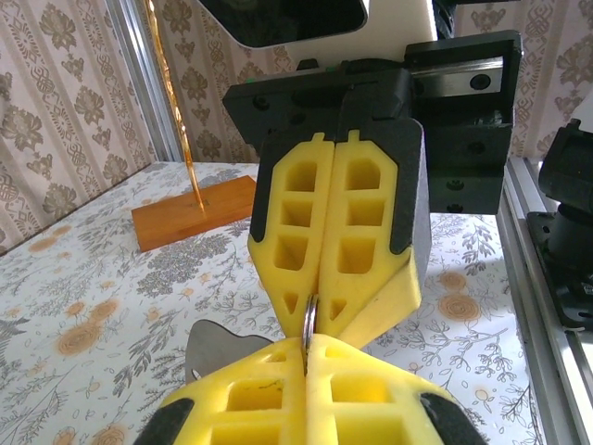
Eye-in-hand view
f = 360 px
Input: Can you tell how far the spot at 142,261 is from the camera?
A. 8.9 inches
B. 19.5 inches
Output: B
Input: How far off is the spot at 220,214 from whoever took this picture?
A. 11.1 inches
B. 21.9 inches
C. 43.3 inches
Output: B
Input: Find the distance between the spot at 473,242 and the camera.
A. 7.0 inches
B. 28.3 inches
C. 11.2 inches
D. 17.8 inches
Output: D
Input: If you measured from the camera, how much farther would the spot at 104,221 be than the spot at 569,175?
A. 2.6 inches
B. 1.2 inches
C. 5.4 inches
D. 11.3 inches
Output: D
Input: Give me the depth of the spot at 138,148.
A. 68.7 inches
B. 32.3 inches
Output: B
